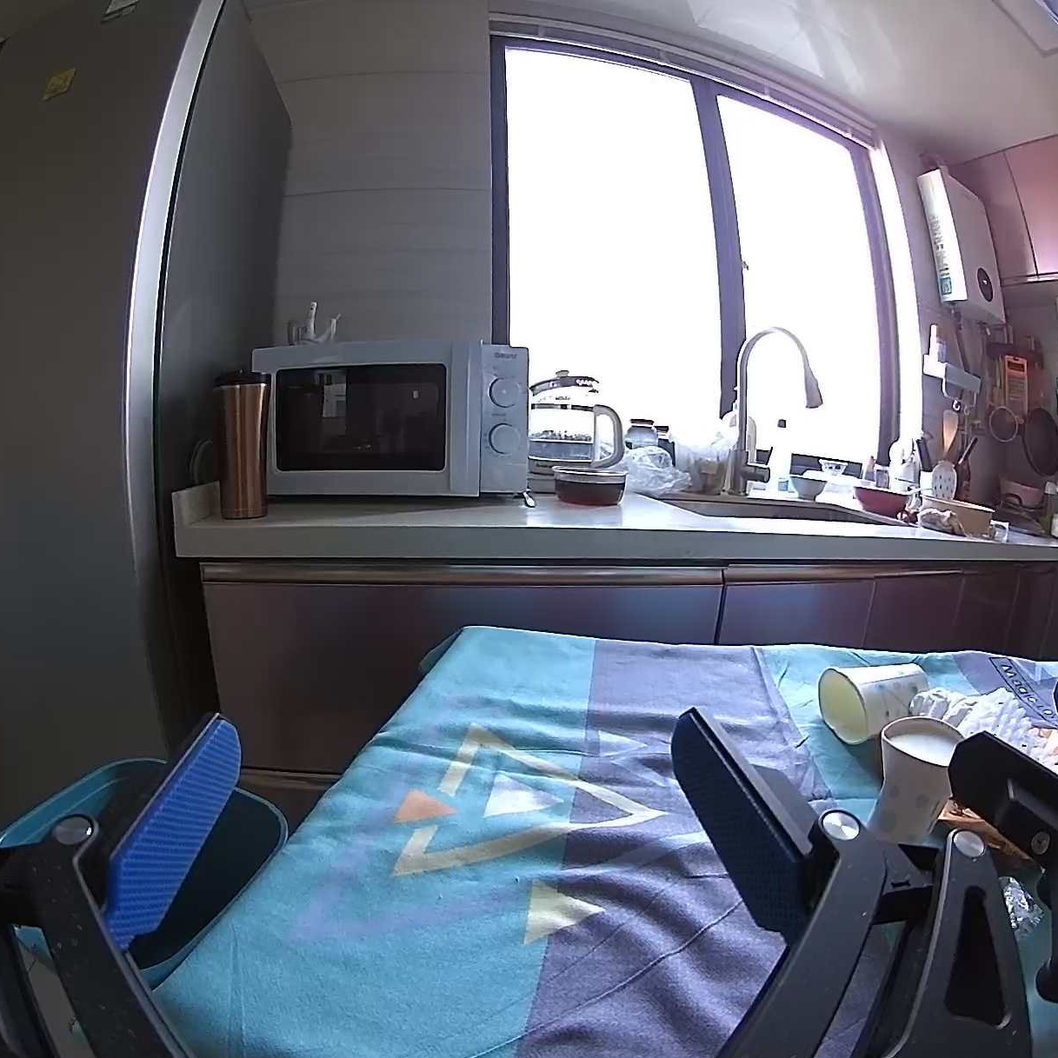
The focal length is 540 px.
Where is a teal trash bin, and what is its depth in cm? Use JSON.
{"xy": [249, 834], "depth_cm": 33.5}
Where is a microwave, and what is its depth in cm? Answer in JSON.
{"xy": [364, 417], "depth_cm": 80.8}
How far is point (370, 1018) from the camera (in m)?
0.142
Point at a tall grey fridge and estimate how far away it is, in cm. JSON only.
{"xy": [60, 253], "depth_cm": 45.2}
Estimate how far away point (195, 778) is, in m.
0.086
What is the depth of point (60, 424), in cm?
50.5
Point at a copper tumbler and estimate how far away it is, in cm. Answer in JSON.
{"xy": [243, 394], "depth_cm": 65.5}
